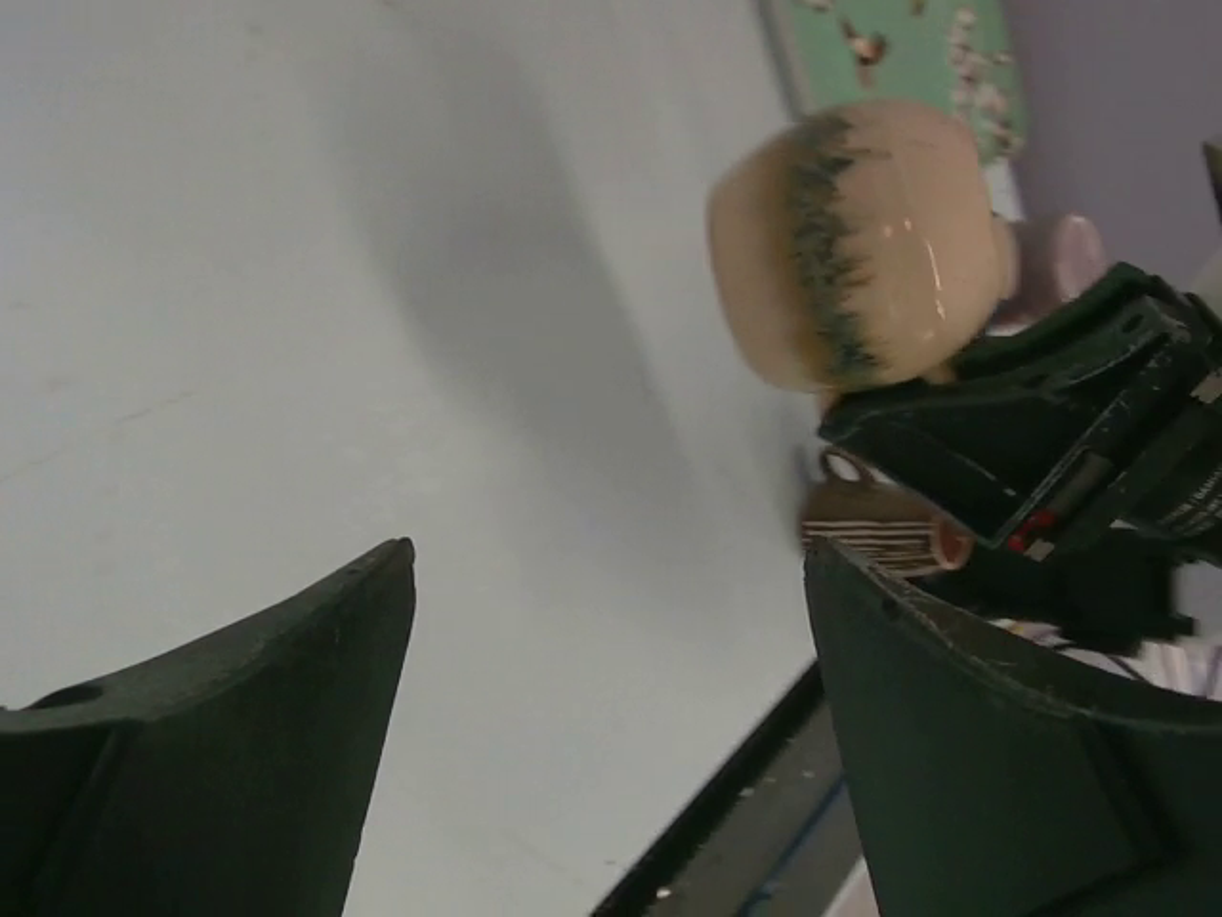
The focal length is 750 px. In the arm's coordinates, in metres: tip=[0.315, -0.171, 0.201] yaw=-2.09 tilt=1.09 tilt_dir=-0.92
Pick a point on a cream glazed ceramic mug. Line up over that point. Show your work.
Cream glazed ceramic mug: at (863, 253)
Going straight down, the gripper lands at: (331, 537)
Gap right in the picture ≈ 0.110 m
Gap up in the picture ≈ 0.089 m
Picture right, in the arm's axes = (cos(yaw), sin(yaw)) = (cos(-2.09), sin(-2.09)) = (-0.496, -0.868)
Picture up, in the arm's axes = (-sin(yaw), cos(yaw)) = (0.868, -0.496)
Move = gap right × picture right + gap up × picture up = 0.110 × (-0.496, -0.868) + 0.089 × (0.868, -0.496) = (0.023, -0.140) m
New position = tip + move = (0.315, -0.171) + (0.023, -0.140) = (0.338, -0.311) m
Length of the move = √(0.023² + (-0.140)²) = 0.142 m
Lined up before the move (within 0.02 m)? 0.142 ≥ 0.02, so no
